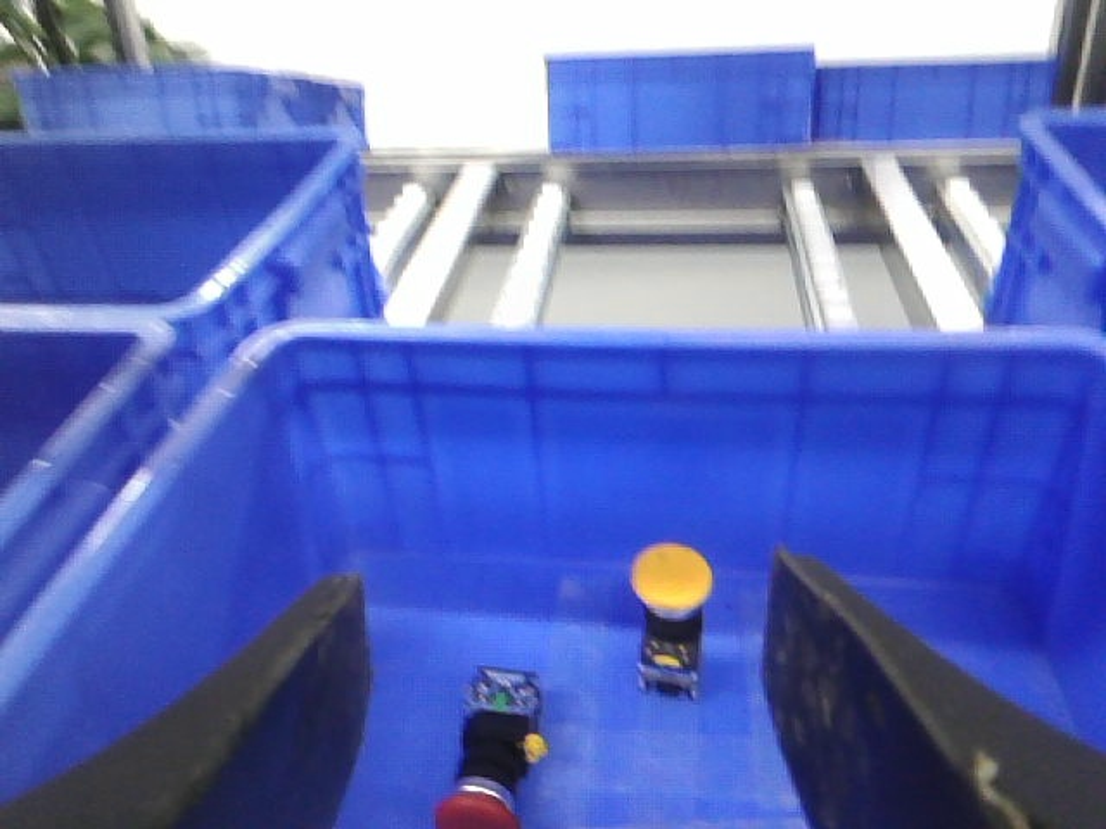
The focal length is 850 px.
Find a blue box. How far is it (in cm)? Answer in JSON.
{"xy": [954, 99], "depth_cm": 164.5}
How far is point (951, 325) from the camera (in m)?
0.710
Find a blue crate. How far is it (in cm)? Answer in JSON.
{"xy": [659, 102], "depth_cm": 140.5}
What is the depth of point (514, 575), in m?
0.516
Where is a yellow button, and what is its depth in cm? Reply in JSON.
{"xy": [674, 579], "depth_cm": 40.9}
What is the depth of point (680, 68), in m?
1.386
